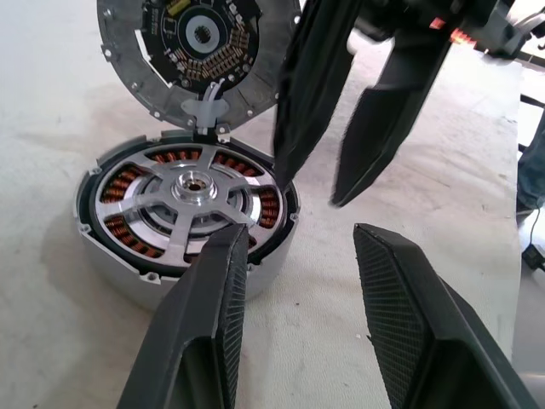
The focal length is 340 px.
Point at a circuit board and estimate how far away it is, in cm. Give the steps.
Location: (201, 42)
Edge pixels: (146, 47), (257, 47)
Size in the image = 257 - 146 = 111 px
Actual size: about 4.9 cm
Distance = focal length * actual size / size in the image = 340 * 4.9 / 111 = 15.0 cm
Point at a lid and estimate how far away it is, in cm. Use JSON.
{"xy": [199, 61], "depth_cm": 15.0}
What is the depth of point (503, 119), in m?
0.350
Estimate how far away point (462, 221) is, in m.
0.230
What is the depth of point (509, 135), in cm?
32.7
